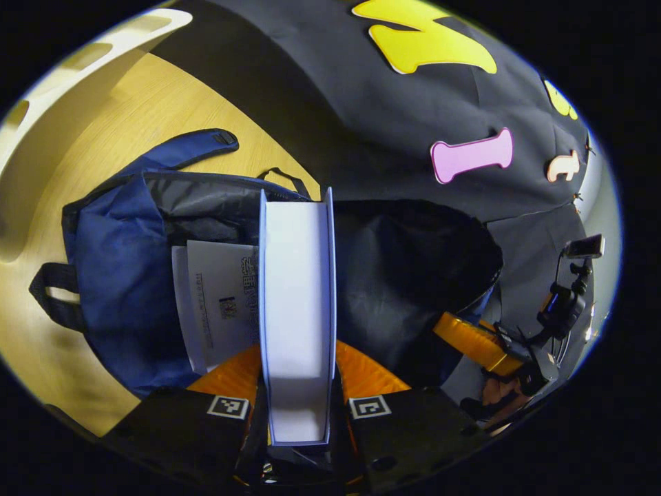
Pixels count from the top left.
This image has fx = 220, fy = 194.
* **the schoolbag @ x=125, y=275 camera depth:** 125 mm
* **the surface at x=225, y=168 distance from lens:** 310 mm
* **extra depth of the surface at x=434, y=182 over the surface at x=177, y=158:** 376 mm
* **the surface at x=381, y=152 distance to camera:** 491 mm
